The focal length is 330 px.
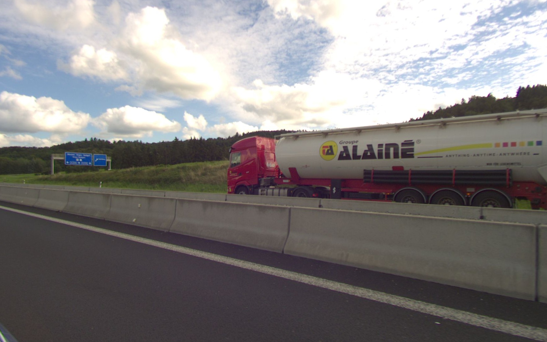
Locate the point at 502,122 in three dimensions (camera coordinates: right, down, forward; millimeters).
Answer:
(7858, -1634, 11644)

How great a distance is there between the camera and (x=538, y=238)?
12.9 feet

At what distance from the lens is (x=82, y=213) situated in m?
11.2

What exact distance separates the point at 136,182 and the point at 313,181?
3657 cm

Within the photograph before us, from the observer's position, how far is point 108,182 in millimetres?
51569

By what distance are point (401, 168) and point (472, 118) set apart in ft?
9.66

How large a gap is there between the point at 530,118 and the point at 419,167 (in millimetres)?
3686

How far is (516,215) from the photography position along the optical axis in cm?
617

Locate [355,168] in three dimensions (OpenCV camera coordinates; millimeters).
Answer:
(3586, -111, 14685)

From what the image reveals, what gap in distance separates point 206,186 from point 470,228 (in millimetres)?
32786

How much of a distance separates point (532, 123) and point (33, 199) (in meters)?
20.3

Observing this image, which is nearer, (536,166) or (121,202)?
(121,202)

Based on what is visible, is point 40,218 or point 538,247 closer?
point 538,247

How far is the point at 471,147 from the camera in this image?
39.0ft

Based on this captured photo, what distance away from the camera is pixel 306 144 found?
16201mm

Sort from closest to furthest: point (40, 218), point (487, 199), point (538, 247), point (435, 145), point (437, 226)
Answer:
point (538, 247)
point (437, 226)
point (40, 218)
point (487, 199)
point (435, 145)

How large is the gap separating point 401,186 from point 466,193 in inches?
93.6

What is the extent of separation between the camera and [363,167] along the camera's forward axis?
1445 cm

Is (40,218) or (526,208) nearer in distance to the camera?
(526,208)

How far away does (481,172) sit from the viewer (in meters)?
11.8

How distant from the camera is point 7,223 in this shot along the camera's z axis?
9.78 m

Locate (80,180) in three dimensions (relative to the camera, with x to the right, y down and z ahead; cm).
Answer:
(-3557, 163, 5878)

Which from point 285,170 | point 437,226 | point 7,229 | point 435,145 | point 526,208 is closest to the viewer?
point 437,226
